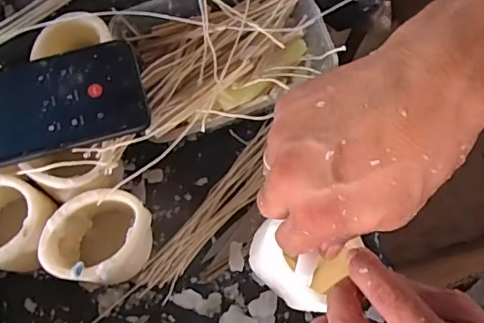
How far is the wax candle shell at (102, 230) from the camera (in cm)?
39.7
